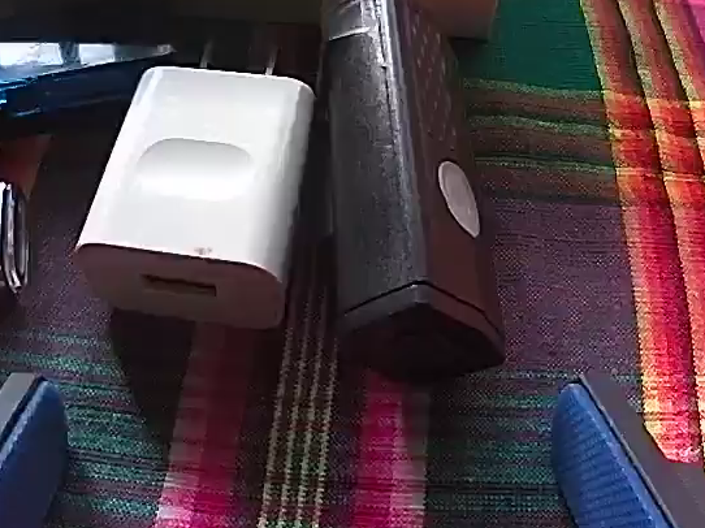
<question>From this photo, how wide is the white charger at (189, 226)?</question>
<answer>3.2 centimeters</answer>
